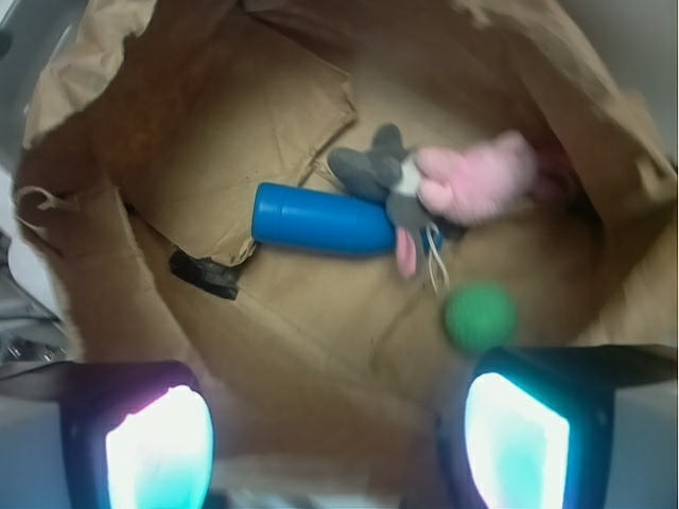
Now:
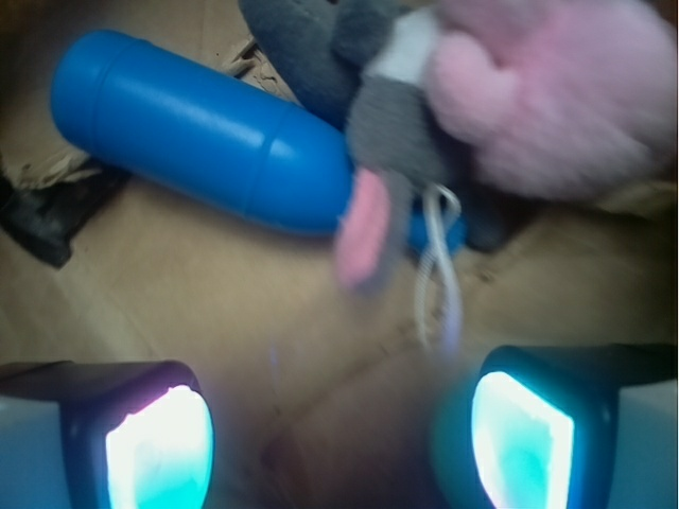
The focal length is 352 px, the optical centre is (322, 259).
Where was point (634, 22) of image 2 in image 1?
[497, 162]
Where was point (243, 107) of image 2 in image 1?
[338, 210]
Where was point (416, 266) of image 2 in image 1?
[427, 258]
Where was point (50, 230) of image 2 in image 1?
[227, 280]
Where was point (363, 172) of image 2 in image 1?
[399, 228]
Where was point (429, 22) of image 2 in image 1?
[415, 172]
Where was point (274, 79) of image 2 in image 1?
[329, 172]
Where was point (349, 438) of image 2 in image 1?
[409, 345]
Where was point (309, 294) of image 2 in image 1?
[373, 280]
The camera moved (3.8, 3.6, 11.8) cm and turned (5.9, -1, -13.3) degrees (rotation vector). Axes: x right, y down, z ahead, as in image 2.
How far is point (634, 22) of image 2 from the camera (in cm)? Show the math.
In image 1: (497, 162)
Lens distortion: too large to triangulate
Estimated depth ≈ 5.7 cm
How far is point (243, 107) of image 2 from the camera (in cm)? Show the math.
In image 1: (338, 210)
Lens distortion: small
With the camera's turn undone = (338, 210) rotated by (-5.9, 1, 13.3) degrees = (351, 252)
Shift in y = 252 - 107 = 145 px
Pixels from centre = 252 - 259 = -7 px
Depth = (focal length * move down - pixels from centre * move ahead) / shift = (352 * 3.6 - (-7) * 11.8) / 145 = (1267.2 - (-82.6)) / 145 = 1349.8 / 145 = 9.3 cm
